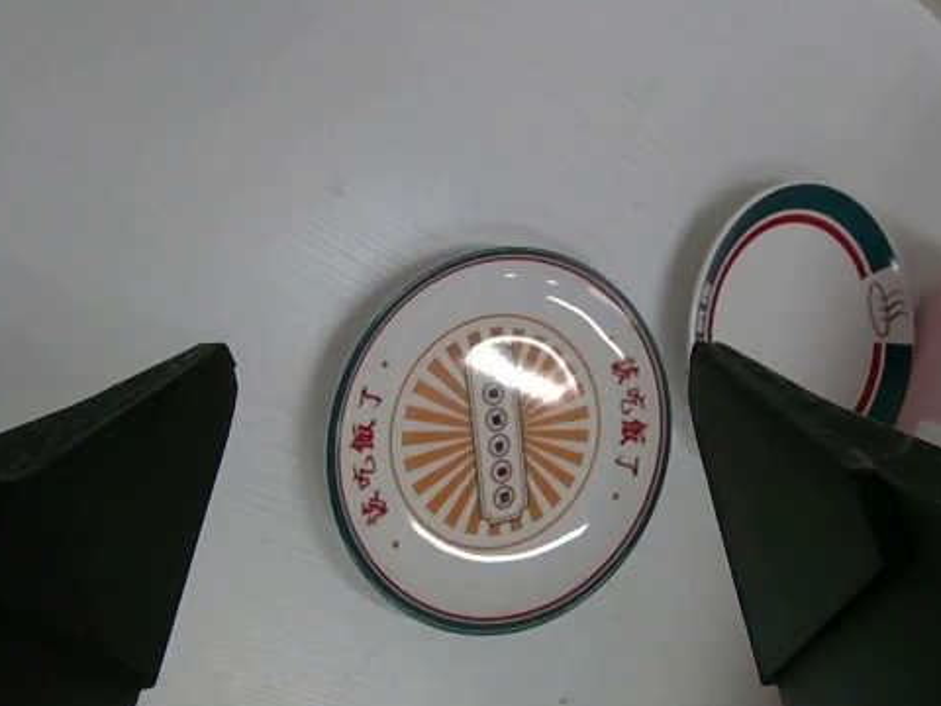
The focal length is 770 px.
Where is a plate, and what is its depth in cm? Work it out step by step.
Position in the image: (500, 436)
Endpoints: (498, 250), (498, 632)
Size in the image = 632 − 250 = 382 px
Actual size ≈ 17.7 cm
Distance = focal length × actual size / size in the image = 770 × 17.7 / 382 = 35.7 cm
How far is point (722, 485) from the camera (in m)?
0.131
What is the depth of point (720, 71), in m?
0.433
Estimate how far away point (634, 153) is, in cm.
40.6
